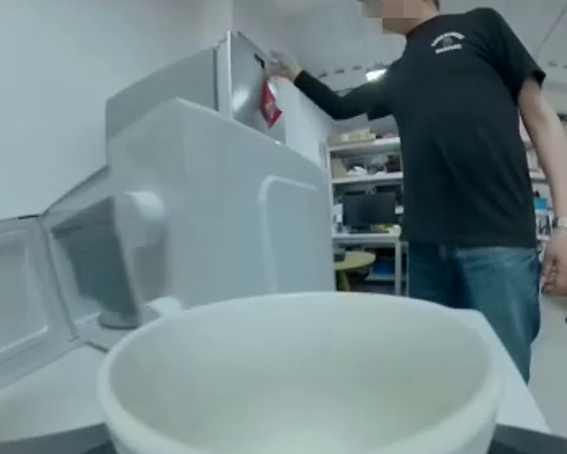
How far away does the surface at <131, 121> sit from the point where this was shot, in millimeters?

I'd say 815 millimeters.

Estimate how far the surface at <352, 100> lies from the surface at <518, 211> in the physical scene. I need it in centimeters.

Looks like 69.1 centimeters.

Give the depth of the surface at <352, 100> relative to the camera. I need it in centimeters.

Estimated at 88.9 centimeters.

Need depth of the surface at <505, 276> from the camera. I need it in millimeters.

It's 358 millimeters away.

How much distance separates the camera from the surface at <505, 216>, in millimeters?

Its depth is about 382 millimeters.

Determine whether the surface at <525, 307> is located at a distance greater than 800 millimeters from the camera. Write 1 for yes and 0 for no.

0

